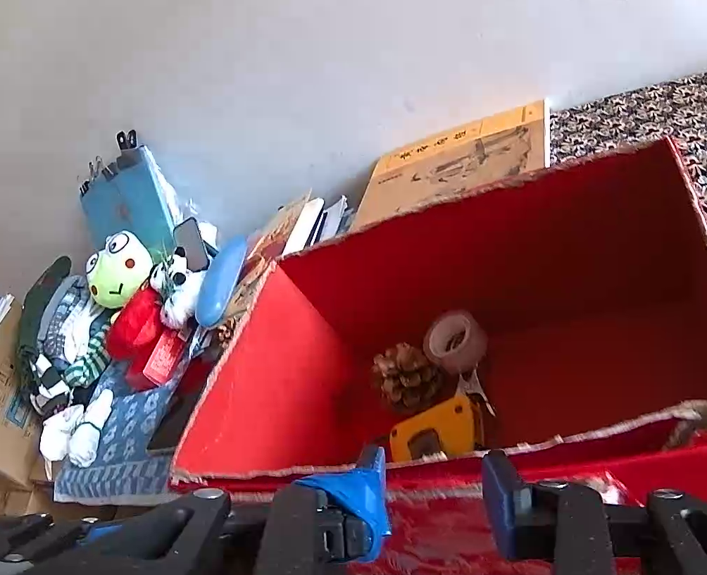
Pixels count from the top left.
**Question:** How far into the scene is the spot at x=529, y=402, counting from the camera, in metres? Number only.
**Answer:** 0.317

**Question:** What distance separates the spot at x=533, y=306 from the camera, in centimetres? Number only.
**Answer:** 34.7

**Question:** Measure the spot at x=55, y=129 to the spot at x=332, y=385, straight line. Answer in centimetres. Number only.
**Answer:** 83.2

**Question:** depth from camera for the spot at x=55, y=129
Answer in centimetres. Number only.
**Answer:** 87.2

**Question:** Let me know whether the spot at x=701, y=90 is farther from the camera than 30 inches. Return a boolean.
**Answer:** False

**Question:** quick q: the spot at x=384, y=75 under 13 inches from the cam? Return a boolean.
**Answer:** False

